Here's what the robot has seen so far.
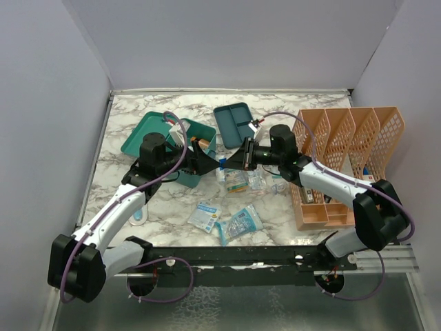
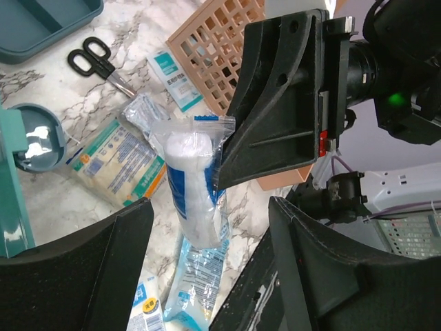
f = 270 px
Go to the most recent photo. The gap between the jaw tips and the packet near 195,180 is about 1.8cm.
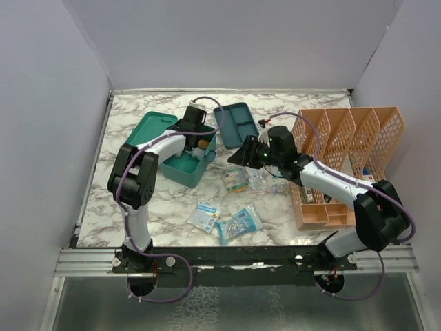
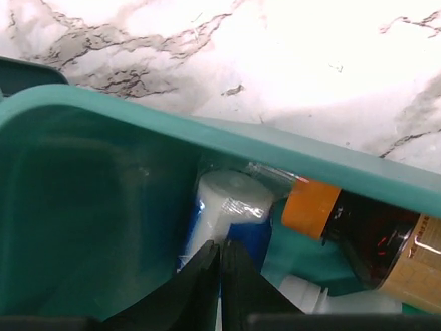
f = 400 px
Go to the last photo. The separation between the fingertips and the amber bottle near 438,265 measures 7.4cm.
